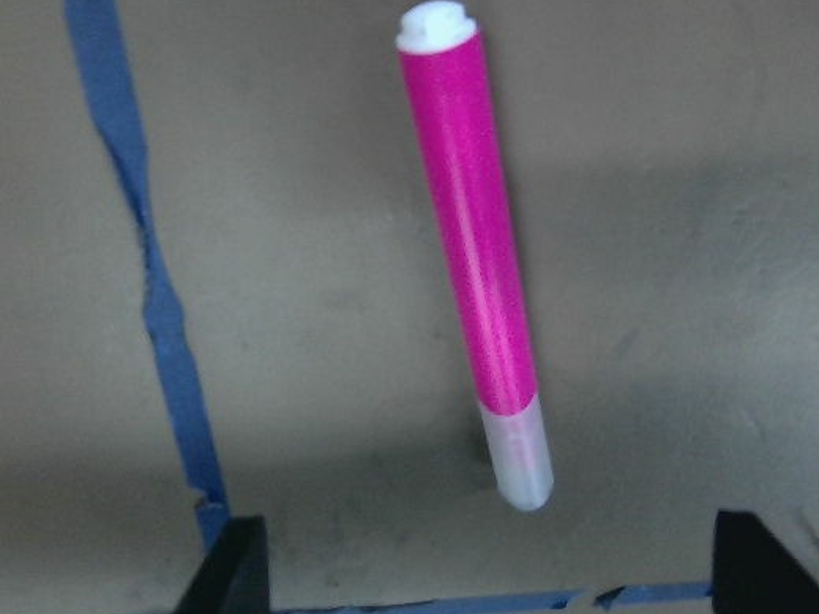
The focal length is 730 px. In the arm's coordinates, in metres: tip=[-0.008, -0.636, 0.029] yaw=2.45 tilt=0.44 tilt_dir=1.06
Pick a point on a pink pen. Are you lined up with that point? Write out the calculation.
Pink pen: pixel (441, 51)
Spot straight below the gripper: (466, 427)
Offset right in the picture ≈ -0.006 m
Offset up in the picture ≈ 0.099 m
Picture right, in the arm's axes = (cos(yaw), sin(yaw)) = (cos(2.45), sin(2.45)) = (-0.770, 0.638)
Picture up, in the arm's axes = (-sin(yaw), cos(yaw)) = (-0.638, -0.770)
Move = offset right · picture right + offset up · picture up = -0.006 · (-0.770, 0.638) + 0.099 · (-0.638, -0.770) = (-0.059, -0.080) m
New position = tip + move = (-0.008, -0.636) + (-0.059, -0.080) = (-0.067, -0.716) m
Distance to move = √((-0.059)² + (-0.080)²) = 0.099 m
Lined up (within 0.02 m)? 0.099 ≥ 0.02, so no
